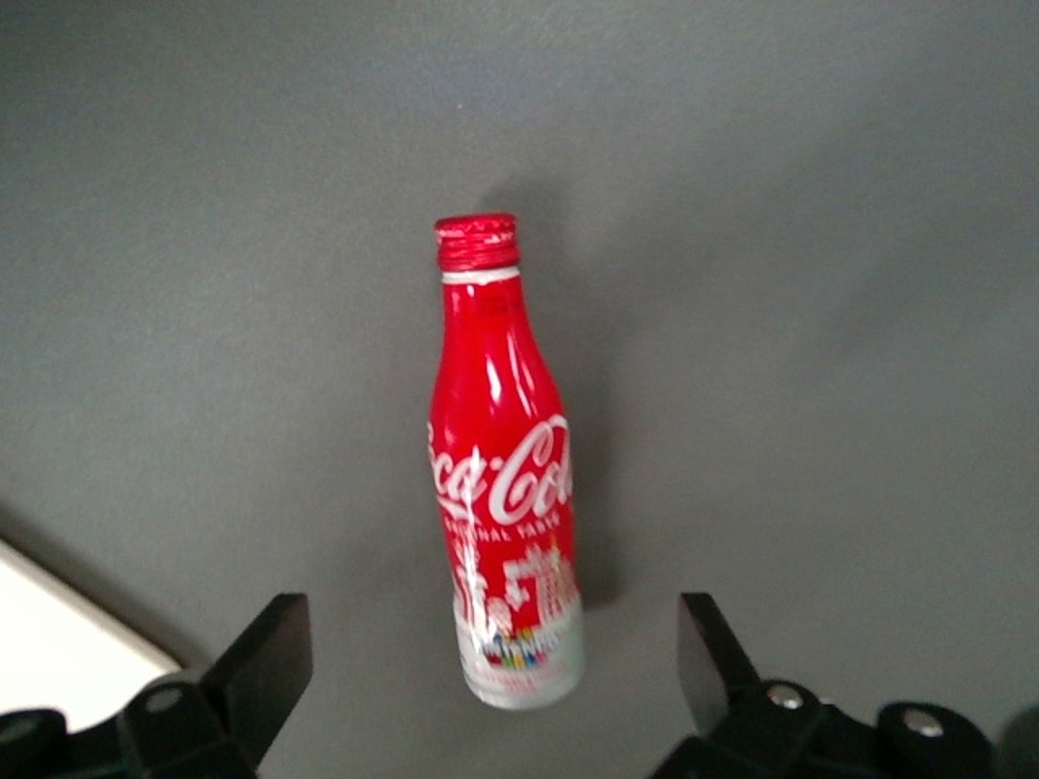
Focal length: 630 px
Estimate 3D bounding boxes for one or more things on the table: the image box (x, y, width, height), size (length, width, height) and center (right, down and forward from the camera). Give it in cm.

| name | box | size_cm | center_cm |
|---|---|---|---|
| red Coca-Cola bottle | [429, 214, 154, 495] | [17.4, 4.5, 6.1] | [-0.5, 2.6, 23.1] |

